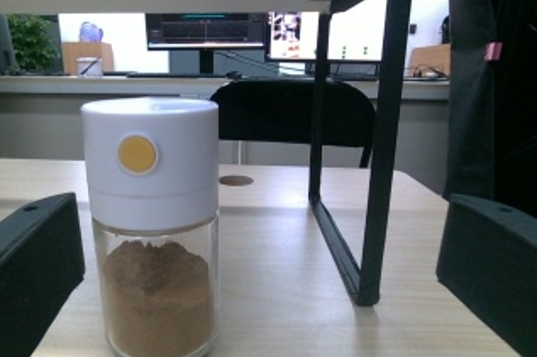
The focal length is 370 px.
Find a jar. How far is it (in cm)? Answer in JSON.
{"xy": [151, 136], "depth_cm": 13.8}
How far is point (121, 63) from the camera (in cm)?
454.3
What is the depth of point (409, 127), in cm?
155.2
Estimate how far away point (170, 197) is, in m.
0.15
